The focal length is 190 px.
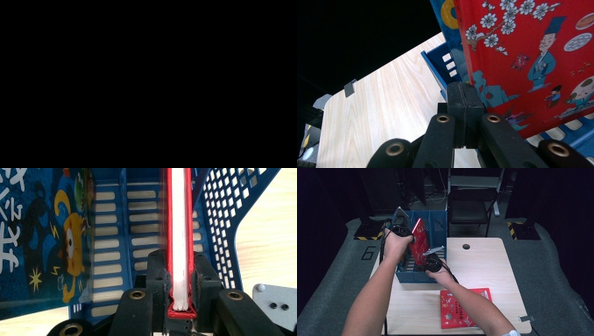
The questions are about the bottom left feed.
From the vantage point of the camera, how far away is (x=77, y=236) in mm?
254

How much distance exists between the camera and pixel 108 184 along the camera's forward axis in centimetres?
38.2

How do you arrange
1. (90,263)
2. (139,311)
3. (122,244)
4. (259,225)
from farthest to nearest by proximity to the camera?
(259,225) → (122,244) → (90,263) → (139,311)

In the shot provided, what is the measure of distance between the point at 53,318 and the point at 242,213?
34.4 cm

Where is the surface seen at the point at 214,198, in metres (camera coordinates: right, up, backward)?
(0.120, 0.097, -0.343)

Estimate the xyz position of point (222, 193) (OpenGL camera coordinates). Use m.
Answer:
(0.133, 0.105, -0.339)

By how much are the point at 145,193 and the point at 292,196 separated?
0.35m

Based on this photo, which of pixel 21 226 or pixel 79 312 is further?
pixel 79 312

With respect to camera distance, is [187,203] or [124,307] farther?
[187,203]

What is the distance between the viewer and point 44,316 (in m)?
0.33

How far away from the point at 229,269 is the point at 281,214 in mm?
233

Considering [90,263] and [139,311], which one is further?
[90,263]

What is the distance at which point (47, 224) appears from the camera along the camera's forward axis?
172 millimetres

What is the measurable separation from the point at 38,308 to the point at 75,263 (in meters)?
0.09

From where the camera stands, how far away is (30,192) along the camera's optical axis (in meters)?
0.15

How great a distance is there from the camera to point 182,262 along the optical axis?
0.303 feet

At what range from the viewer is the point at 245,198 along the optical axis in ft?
0.84

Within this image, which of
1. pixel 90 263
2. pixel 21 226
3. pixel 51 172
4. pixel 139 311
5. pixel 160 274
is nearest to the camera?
pixel 139 311

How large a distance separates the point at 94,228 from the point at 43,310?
209 mm

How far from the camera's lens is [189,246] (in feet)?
0.30

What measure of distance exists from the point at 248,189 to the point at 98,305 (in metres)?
0.30

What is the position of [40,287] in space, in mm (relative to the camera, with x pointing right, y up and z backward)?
(-87, -29, -158)

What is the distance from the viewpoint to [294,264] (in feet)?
1.30
